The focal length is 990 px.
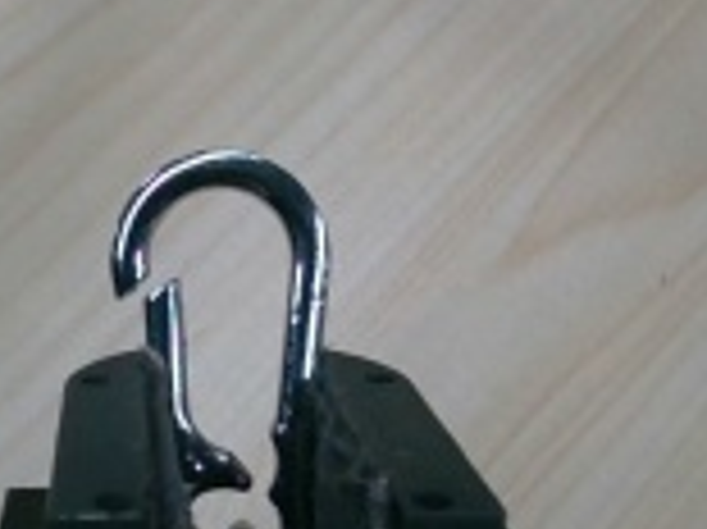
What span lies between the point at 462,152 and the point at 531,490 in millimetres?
68

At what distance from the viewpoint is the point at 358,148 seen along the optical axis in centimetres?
20.1

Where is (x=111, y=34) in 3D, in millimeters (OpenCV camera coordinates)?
(-51, -49, 209)

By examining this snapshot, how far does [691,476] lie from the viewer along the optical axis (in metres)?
0.175

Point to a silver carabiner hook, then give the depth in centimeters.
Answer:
(221, 275), 18.3 centimeters

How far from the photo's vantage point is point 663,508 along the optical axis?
0.172 m

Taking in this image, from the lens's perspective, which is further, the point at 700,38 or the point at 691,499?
the point at 700,38

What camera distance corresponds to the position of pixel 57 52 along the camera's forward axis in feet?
0.673

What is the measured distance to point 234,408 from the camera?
0.559 feet

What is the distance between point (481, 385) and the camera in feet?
0.587

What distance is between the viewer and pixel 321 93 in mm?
206

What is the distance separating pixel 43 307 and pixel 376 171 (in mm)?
69

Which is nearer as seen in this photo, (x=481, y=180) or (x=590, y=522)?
(x=590, y=522)

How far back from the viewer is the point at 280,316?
180 mm

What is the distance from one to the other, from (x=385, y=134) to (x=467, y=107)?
18 millimetres

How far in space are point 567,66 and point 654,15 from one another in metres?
0.023

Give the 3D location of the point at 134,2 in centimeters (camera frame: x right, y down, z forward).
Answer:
(-4.7, -5.6, 21.3)

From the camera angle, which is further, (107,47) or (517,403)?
(107,47)
